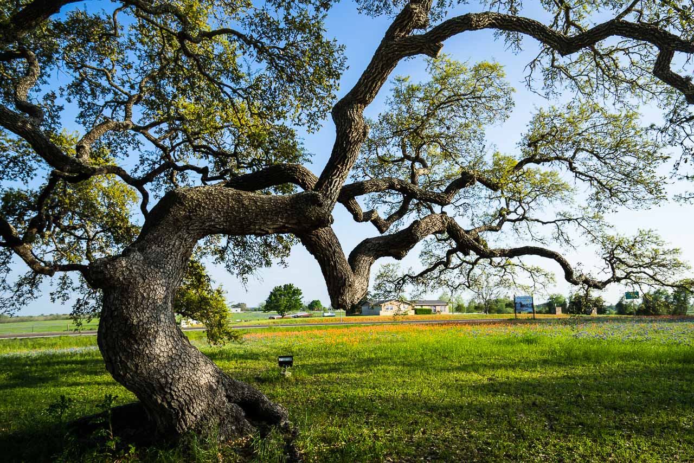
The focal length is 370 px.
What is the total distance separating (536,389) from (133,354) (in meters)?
7.69

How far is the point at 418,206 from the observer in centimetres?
976

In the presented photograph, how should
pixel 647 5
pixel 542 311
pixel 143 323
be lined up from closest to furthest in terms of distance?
pixel 143 323
pixel 647 5
pixel 542 311

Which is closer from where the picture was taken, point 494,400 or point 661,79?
point 661,79

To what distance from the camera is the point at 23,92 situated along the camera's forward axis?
22.9 feet

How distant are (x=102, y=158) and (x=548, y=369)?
514 inches

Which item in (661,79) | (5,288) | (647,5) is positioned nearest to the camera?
(661,79)

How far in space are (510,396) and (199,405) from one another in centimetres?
587

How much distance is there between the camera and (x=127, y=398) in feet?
27.0

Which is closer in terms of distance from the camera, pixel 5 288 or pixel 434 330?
pixel 5 288

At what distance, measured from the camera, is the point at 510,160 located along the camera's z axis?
9.24 meters

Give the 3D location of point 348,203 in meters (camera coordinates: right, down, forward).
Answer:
(0.03, -0.51, 6.67)

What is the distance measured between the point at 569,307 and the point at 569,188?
10.8 ft

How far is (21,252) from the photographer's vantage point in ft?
27.1

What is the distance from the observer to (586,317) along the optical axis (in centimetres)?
2934

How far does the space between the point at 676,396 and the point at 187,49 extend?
12328 mm

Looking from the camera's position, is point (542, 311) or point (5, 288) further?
point (542, 311)

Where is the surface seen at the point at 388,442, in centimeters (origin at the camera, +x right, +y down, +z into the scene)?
(55, 282, 490)

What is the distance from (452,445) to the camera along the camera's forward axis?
482 centimetres

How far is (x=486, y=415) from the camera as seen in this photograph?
20.1ft

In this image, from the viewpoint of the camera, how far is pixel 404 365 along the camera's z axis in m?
10.9

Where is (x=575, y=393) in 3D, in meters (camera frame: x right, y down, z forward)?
(4.66, 3.31, 7.48)

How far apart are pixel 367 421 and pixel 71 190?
393 inches
